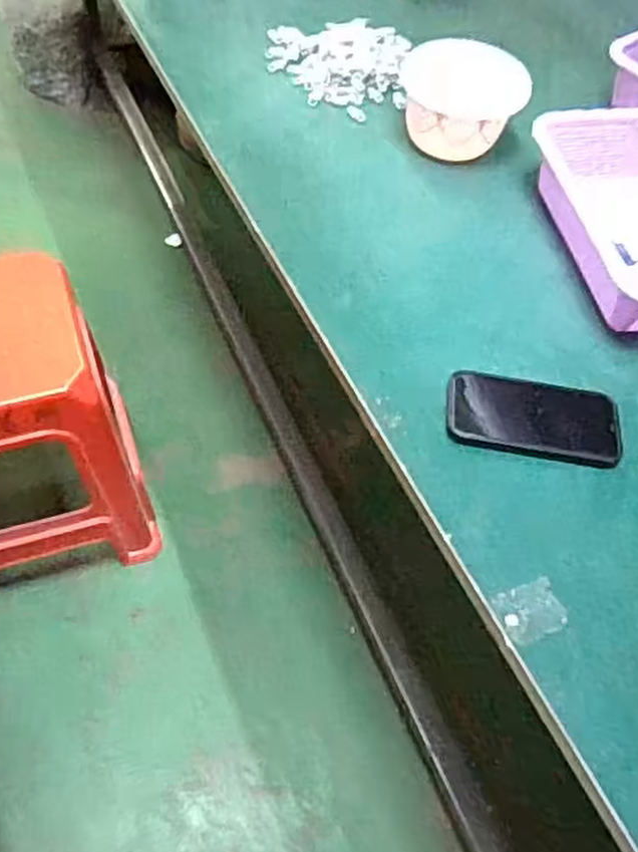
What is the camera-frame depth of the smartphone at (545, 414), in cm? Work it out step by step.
Edges: (446, 404), (621, 434)
Actual span across the line of sight: about 16.7 cm
Span in pixels = sqrt((621 - 446)^2 + (434 - 404)^2) = 178 px
Focal length: about 740 px
Distance = focal length * actual span / span in pixels = 740 * 16.7 / 178 = 69.4 cm
